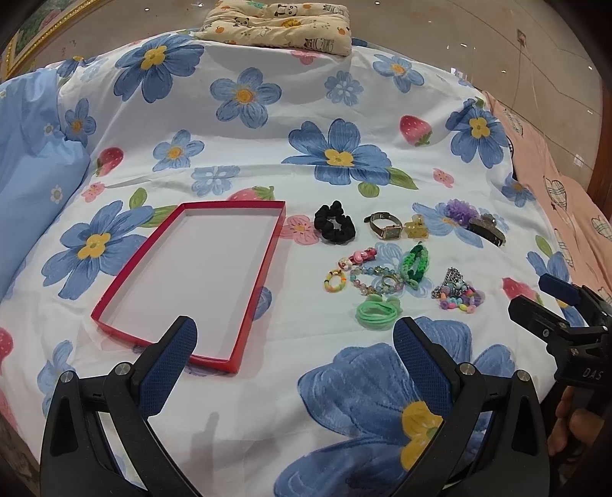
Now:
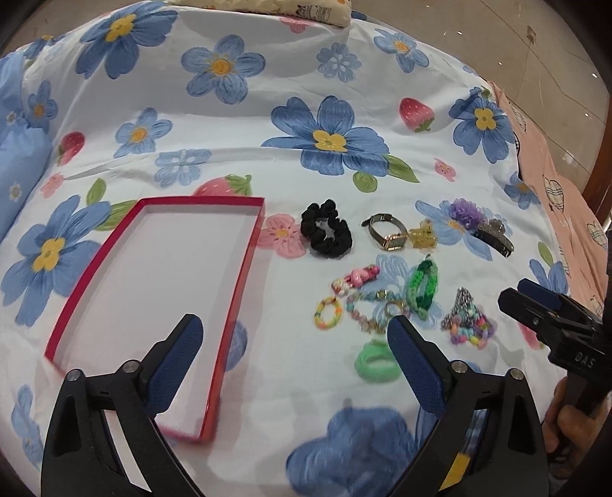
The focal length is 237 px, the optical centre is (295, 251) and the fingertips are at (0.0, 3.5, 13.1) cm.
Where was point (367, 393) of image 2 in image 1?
[365, 335]
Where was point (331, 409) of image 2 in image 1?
[336, 346]
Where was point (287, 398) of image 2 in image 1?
[301, 338]
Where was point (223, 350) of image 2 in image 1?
[252, 306]
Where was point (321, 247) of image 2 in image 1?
[330, 235]
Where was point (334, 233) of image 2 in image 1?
[340, 226]
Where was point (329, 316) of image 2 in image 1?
[336, 283]
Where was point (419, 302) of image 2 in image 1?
[411, 275]
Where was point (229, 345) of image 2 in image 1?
[257, 302]
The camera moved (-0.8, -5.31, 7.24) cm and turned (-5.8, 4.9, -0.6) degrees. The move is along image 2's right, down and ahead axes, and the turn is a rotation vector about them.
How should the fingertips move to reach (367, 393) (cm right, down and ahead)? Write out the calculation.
Same point in image 1: (365, 335)
Lens distortion: too large to triangulate
Estimated depth ≈ 16.5 cm
Right of the camera ≈ 6.0 cm
Down from the camera ≈ 11.8 cm
Offset = (right, down, depth) - fingertips = (6.0, 11.8, 16.5) - (0.0, 3.5, 13.1) = (6.0, 8.3, 3.4) cm
Between the fingers? no
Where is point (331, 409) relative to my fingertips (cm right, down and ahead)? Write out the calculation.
Same point in image 1: (336, 346)
Lens distortion: too large to triangulate
Estimated depth ≈ 15.6 cm
Right of the camera ≈ 2.9 cm
Down from the camera ≈ 12.6 cm
Offset = (right, down, depth) - fingertips = (2.9, 12.6, 15.6) - (0.0, 3.5, 13.1) = (2.9, 9.1, 2.5) cm
Between the fingers? no
